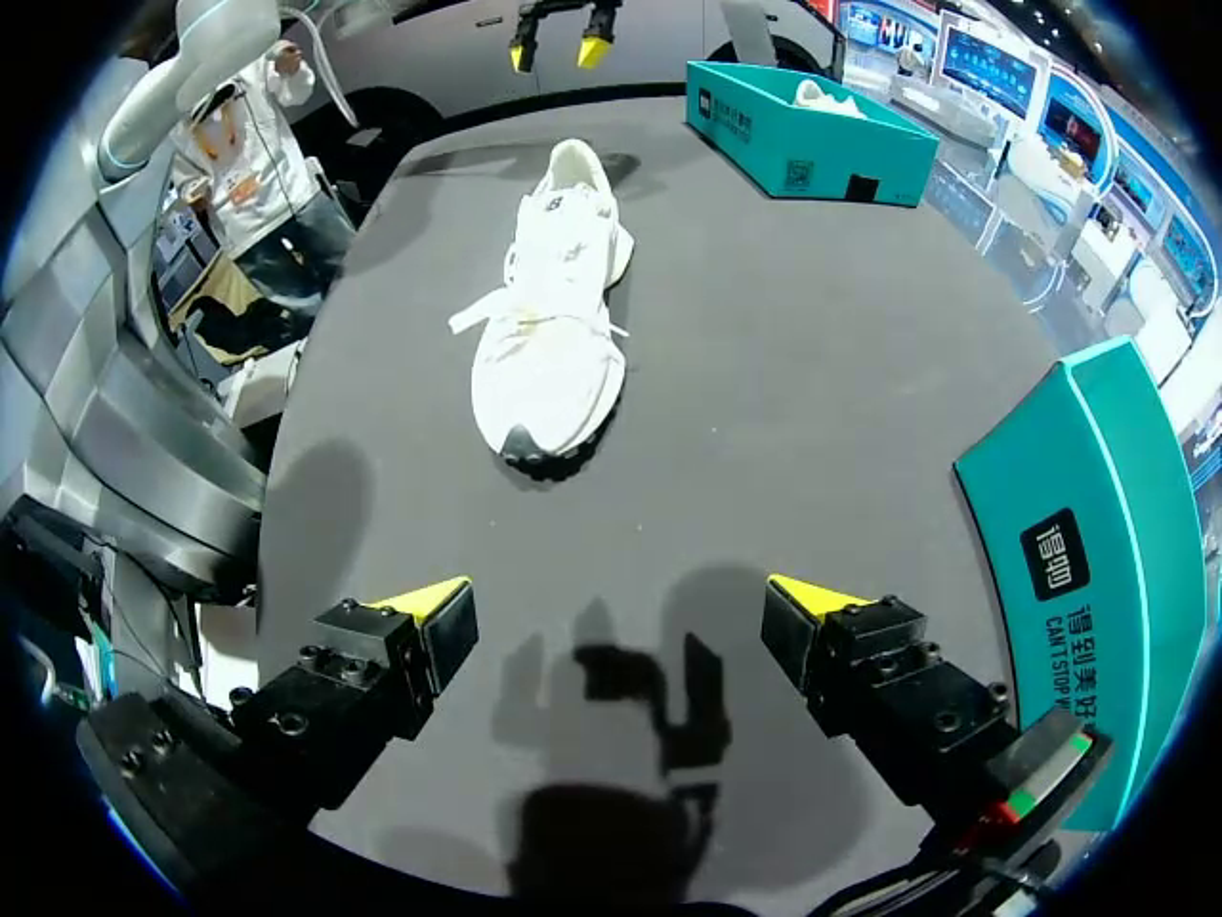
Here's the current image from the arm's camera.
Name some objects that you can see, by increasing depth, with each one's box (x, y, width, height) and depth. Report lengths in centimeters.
white sneaker: [451, 139, 183, 323]; 24.3 cm
open teal shoe box: [685, 61, 253, 145]; 40.2 cm

